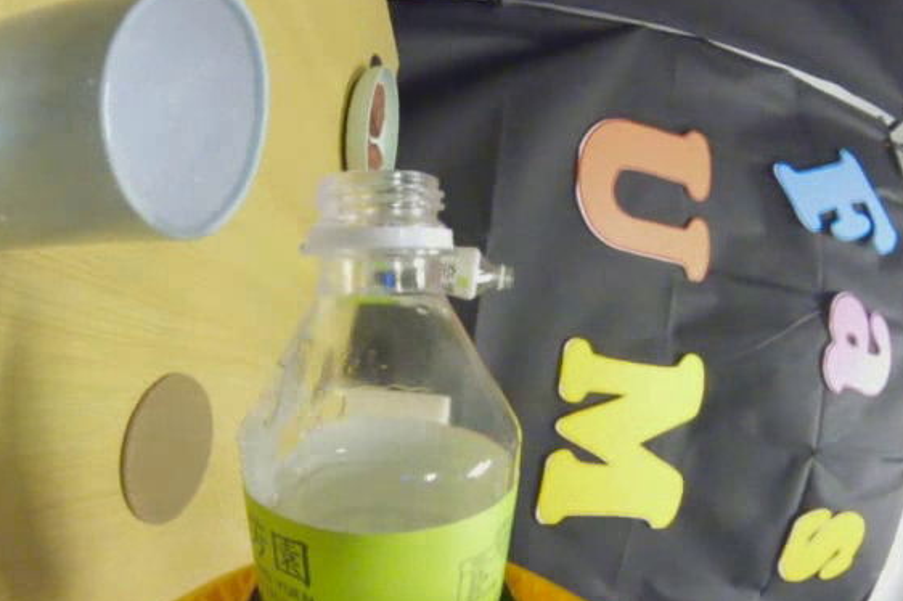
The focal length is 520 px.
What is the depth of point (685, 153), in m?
0.789
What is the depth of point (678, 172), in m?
0.792
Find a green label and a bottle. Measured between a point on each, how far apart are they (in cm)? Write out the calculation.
Green label: at (378, 598), depth ≈ 9.6 cm
Bottle: at (378, 434), depth ≈ 10.0 cm
Gap across the image ≈ 3.9 cm
Depth gap = 10.0 − 9.6 = 0.4 cm
Distance = √(gap across the image² + depth gap²) = √(3.9² + 0.4²) = 3.9 cm
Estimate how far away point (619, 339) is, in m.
0.805
